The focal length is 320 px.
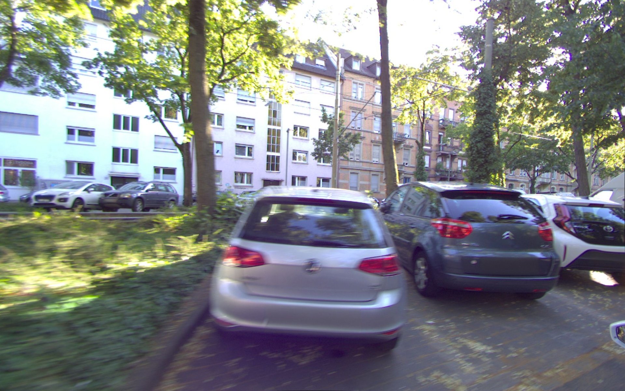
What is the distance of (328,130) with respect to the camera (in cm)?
2380

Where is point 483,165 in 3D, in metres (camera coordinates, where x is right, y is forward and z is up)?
(6.42, 12.23, 1.20)

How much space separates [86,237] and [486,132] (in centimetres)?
1274

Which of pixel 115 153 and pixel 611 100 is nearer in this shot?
pixel 611 100

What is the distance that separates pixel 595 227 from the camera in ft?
17.8

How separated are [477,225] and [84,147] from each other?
31431mm

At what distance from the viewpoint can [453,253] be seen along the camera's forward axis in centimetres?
417

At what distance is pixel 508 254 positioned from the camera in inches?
163

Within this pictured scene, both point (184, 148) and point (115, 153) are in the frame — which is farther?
point (115, 153)

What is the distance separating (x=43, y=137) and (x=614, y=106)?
33782mm

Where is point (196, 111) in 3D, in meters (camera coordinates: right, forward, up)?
(-2.61, 7.06, 1.82)

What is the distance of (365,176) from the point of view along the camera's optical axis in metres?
40.9

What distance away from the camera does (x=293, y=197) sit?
2.78 metres

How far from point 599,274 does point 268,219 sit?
686 centimetres

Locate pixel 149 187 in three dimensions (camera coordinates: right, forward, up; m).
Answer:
(-8.93, 17.33, 0.55)

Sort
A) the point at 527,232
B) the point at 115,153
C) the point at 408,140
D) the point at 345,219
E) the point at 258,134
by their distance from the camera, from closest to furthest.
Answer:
the point at 345,219, the point at 527,232, the point at 115,153, the point at 258,134, the point at 408,140

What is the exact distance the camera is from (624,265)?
5.30 meters

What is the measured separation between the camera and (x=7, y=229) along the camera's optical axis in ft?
18.4

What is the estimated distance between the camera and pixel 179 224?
7905 mm

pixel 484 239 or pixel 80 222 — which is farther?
pixel 80 222

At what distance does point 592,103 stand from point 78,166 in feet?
118

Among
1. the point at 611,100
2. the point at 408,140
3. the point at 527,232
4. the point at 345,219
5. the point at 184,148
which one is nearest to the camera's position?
the point at 345,219

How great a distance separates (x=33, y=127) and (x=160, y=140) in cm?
906
